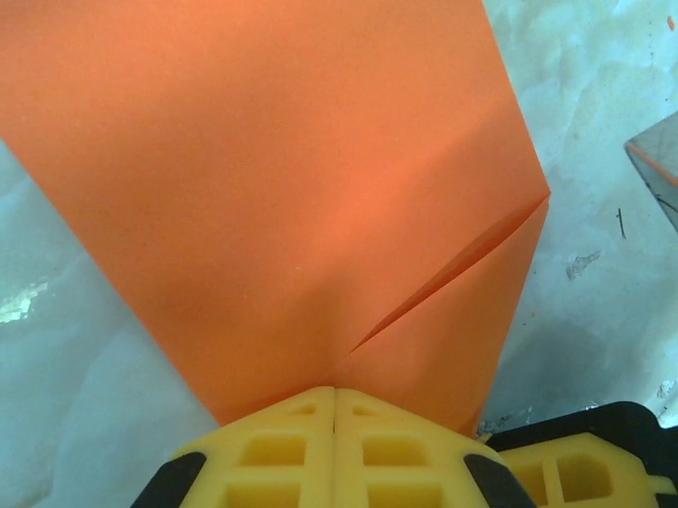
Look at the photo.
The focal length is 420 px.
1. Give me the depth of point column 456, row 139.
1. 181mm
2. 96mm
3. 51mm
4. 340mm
2
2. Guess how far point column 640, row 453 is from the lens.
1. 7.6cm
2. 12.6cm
1
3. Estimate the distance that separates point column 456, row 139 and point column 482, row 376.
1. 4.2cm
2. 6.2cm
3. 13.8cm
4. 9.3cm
2
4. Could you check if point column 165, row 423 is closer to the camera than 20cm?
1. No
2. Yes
2
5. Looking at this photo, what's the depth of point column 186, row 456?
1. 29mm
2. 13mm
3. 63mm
3
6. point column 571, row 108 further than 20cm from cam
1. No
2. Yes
1
